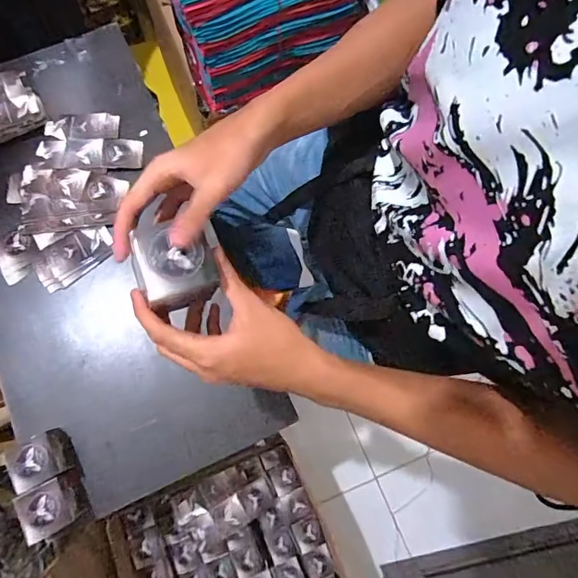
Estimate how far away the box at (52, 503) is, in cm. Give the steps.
Endpoints: (20, 525), (85, 492)
Actual size ≈ 9.7 cm
Size in pixels = √((85 − 20)² + (525 − 492)²) = 73 px
Focal length ≈ 450 px
Depth = focal length × actual size ÷ size in pixels = 450 × 9.7 ÷ 73 = 59.8 cm
